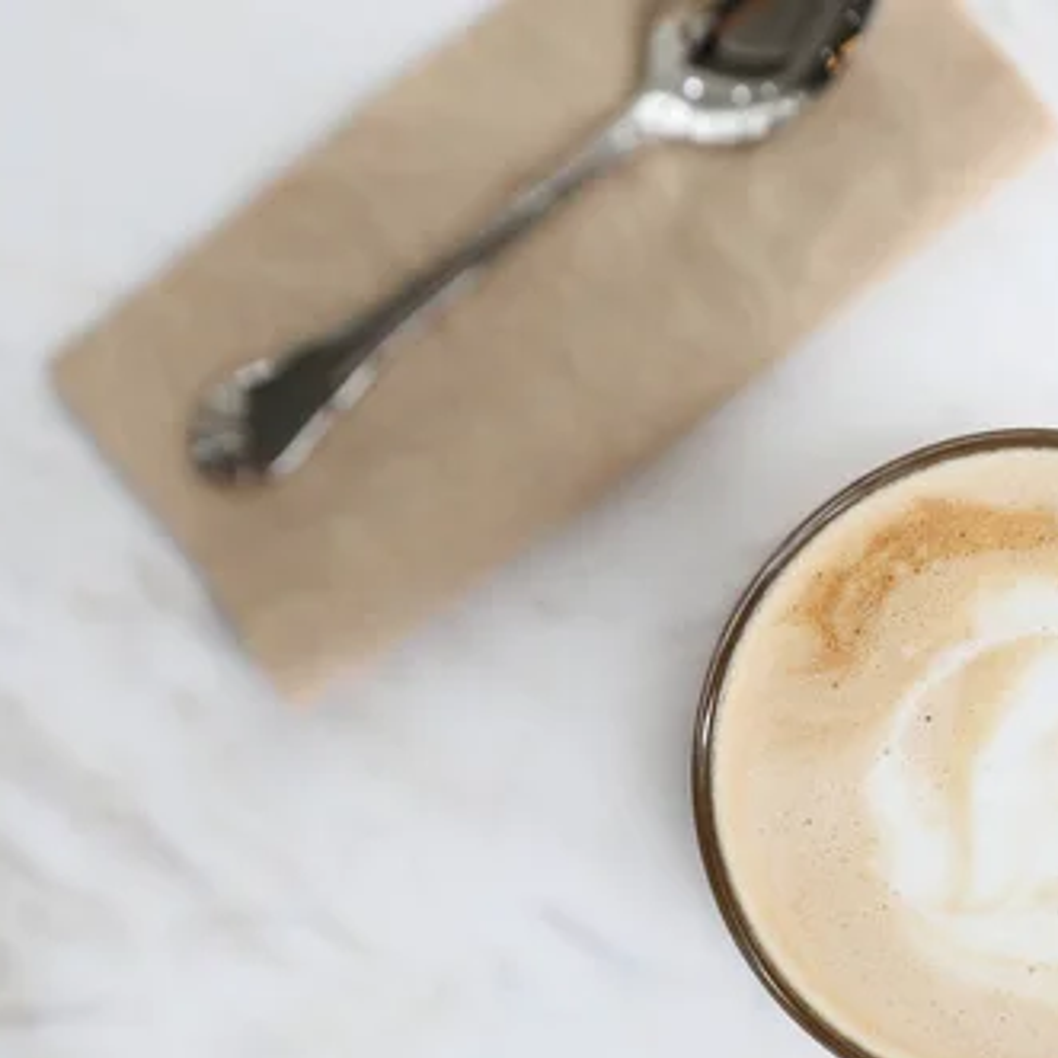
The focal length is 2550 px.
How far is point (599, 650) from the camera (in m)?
0.384
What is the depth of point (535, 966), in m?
0.386
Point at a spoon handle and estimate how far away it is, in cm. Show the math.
Location: (369, 337)
Endpoints: (199, 468), (644, 123)
Size in pixels = √((644 − 199)² + (468 − 123)²) = 563 px
Actual size ≈ 8.1 cm
Depth = focal length × actual size / size in pixels = 2550 × 8.1 / 563 = 36.7 cm
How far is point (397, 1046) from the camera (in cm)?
38.6
